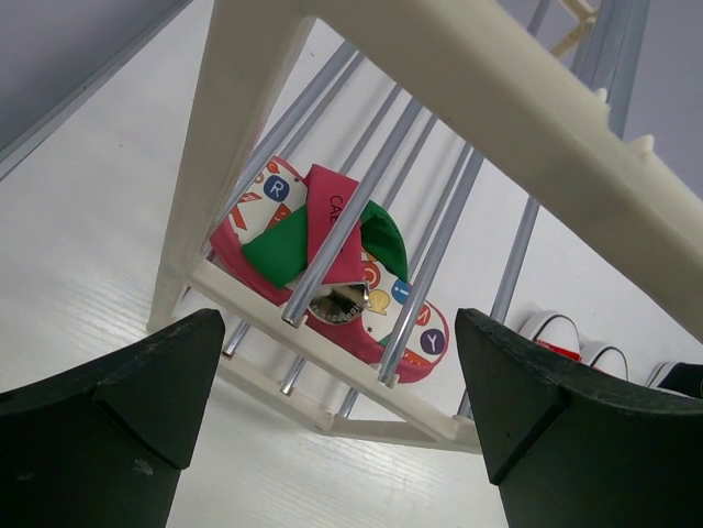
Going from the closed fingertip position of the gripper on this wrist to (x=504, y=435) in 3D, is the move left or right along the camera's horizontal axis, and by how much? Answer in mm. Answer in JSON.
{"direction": "right", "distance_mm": 43}

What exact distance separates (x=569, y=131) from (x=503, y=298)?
0.213 meters

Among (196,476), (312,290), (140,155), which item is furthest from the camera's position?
(140,155)

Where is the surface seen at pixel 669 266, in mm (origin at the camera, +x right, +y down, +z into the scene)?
(54, -1, 73)

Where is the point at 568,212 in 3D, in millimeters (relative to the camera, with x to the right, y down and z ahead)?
(37, -10, 73)

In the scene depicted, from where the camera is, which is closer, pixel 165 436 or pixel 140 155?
pixel 165 436

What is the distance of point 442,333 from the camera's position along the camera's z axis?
0.385 meters

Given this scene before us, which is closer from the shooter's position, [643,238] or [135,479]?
[643,238]

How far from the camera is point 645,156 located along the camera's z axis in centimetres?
6.7

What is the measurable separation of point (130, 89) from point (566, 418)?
0.439 m

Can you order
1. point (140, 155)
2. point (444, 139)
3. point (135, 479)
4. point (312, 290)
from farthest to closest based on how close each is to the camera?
point (444, 139)
point (140, 155)
point (312, 290)
point (135, 479)

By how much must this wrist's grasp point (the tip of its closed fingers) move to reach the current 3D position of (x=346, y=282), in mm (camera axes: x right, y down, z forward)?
(0, -8, 165)

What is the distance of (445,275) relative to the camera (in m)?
0.495

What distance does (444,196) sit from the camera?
0.527m

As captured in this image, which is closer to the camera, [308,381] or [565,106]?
[565,106]

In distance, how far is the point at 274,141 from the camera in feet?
0.724

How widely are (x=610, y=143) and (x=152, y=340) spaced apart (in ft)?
0.357

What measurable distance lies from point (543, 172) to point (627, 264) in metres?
0.025

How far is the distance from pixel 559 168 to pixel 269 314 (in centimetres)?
15.7

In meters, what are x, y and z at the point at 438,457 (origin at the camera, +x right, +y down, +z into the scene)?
(0.085, 0.187, 0.429)

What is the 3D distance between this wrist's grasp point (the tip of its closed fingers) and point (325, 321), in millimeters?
183

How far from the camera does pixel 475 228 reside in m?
0.537

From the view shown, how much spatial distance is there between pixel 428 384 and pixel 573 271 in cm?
30.4

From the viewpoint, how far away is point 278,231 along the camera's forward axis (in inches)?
12.71

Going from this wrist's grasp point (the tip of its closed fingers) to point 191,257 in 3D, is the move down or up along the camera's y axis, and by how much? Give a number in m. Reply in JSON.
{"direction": "up", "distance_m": 0.021}

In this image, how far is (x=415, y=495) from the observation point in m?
0.406

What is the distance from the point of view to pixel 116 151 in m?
0.369
